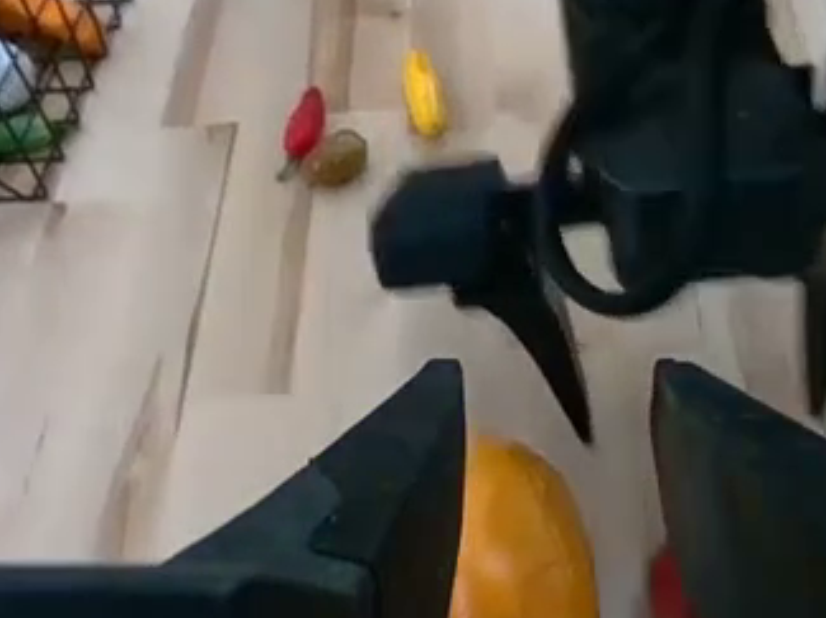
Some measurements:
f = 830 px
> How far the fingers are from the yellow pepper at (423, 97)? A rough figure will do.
31 cm.
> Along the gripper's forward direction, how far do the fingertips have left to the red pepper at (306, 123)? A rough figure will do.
30 cm.
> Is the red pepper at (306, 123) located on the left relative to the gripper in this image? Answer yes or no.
Yes.
